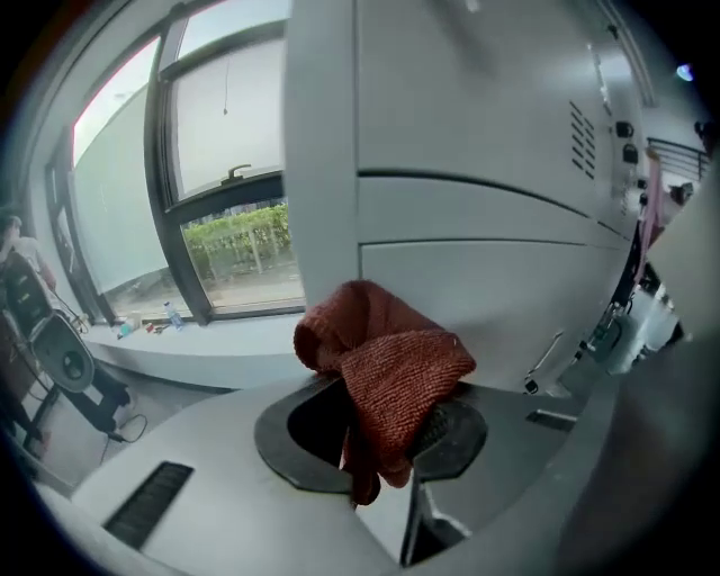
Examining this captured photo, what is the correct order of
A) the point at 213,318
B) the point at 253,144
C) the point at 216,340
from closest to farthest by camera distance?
the point at 253,144 → the point at 216,340 → the point at 213,318

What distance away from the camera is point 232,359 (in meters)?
0.634

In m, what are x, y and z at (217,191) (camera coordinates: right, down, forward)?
(-0.638, -0.425, 0.556)

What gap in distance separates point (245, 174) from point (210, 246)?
0.445 metres

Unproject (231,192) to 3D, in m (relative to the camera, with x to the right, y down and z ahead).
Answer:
(-0.573, -0.417, 0.578)

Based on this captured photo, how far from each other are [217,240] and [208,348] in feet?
1.824

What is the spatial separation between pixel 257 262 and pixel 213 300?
17.13 inches

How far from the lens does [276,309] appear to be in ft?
2.793

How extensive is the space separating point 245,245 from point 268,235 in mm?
141

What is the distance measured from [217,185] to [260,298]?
0.618 m

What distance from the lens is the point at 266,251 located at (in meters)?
0.784

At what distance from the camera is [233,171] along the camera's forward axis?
0.542m

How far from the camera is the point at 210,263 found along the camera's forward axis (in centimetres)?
76.7

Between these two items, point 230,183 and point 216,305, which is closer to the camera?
point 230,183

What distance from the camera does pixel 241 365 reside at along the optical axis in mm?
651

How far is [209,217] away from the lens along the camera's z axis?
0.646 metres

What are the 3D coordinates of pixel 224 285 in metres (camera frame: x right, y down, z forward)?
(-0.802, -0.015, 0.832)

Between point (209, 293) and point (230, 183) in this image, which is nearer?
point (230, 183)

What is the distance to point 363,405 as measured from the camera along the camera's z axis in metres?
0.076

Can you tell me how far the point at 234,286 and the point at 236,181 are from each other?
566 mm

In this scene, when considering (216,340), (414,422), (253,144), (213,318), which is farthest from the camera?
(213,318)

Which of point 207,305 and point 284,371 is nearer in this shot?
point 284,371

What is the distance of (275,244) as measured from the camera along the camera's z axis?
2.545ft
